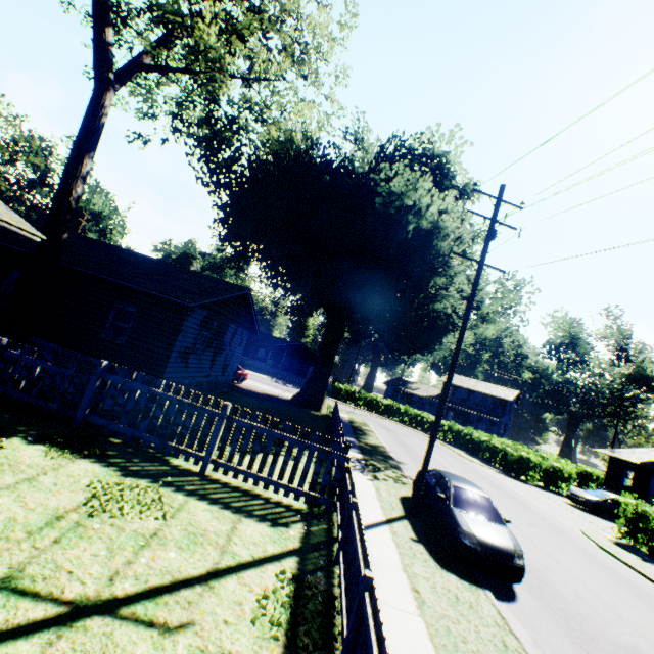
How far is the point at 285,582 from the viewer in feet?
18.4

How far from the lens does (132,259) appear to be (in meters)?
17.3

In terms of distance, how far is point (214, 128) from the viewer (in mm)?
15602

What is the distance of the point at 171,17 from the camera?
12555mm

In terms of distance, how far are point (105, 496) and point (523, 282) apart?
29497 millimetres

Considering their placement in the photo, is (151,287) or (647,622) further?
(151,287)

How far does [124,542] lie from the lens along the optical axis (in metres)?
5.32

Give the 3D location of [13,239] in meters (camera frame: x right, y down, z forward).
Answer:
(-13.23, -3.69, 13.81)

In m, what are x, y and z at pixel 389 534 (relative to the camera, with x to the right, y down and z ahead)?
(1.65, 5.46, 8.58)

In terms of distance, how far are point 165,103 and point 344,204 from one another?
1141 centimetres

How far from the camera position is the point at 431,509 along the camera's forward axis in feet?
32.8

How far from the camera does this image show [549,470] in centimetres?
2780

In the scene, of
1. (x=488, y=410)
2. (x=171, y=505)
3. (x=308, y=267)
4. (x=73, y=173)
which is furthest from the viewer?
(x=488, y=410)

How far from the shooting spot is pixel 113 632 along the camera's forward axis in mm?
3834

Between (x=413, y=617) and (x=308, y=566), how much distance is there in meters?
2.00

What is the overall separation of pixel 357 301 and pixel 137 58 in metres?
17.7

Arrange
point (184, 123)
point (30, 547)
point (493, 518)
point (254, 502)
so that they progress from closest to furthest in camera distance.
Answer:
1. point (30, 547)
2. point (254, 502)
3. point (493, 518)
4. point (184, 123)

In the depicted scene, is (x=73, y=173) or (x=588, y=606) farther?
(x=73, y=173)

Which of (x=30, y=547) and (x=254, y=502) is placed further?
(x=254, y=502)

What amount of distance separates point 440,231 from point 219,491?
1969 cm

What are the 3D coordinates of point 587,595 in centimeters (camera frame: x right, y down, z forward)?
(724, 747, 910)

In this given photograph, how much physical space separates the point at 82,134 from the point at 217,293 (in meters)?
7.42

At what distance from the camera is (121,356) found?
45.1 ft
